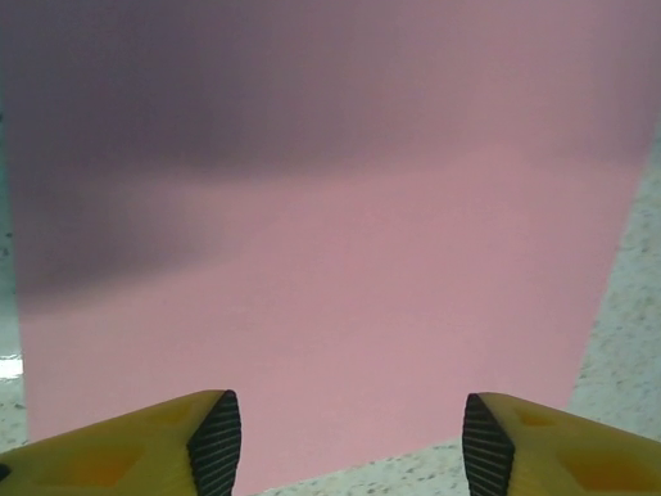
How far is the sheet @ 320,220 away from point 630,3? (in centimetres) Answer in JSON.
Answer: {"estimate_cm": 12.0}
Which is further into the scene, point 185,23 or the sheet @ 320,220? Answer in JSON.
Answer: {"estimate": "sheet @ 320,220"}
Which is farther from the spot the photo was taken from, point 322,278 or point 135,131? Answer in JSON.
Answer: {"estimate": "point 322,278"}
